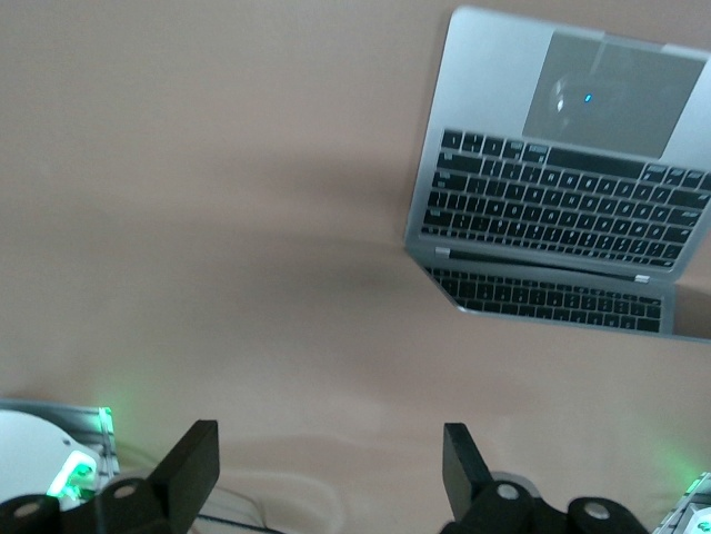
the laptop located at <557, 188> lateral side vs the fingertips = right
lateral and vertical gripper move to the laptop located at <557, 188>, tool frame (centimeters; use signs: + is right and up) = 20, 12
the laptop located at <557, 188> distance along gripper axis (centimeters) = 25
